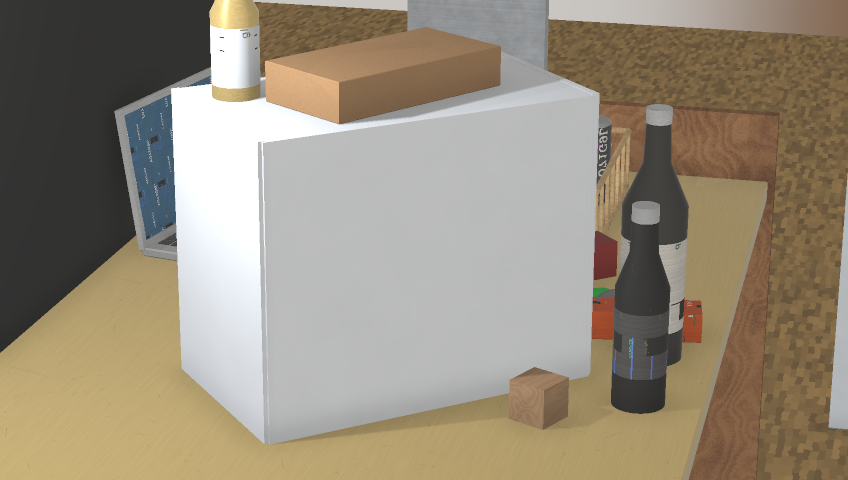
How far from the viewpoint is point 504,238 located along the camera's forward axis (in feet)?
7.36

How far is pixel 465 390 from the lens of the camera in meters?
2.28

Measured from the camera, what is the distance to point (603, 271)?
2.66 meters

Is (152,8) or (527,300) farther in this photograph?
(152,8)

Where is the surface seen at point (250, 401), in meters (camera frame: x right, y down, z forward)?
(-0.185, 0.172, 2.193)

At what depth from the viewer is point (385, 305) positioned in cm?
219.4

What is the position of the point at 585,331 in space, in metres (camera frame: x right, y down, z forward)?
(0.183, 0.104, 2.334)

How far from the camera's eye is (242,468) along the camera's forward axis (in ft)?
6.96

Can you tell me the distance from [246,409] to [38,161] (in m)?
0.47

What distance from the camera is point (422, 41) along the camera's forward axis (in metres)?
2.28

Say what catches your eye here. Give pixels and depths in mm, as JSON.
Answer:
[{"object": "box", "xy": [382, 74], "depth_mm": 2154}]

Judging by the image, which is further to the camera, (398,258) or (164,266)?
(164,266)

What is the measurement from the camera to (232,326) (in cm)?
220.6

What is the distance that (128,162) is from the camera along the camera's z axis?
2697 mm

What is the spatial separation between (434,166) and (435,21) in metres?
3.26

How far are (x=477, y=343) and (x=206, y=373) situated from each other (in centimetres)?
30.6

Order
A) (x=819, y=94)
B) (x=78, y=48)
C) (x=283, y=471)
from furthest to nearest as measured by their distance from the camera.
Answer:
(x=819, y=94), (x=78, y=48), (x=283, y=471)

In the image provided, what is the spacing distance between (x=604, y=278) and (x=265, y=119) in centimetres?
67.4
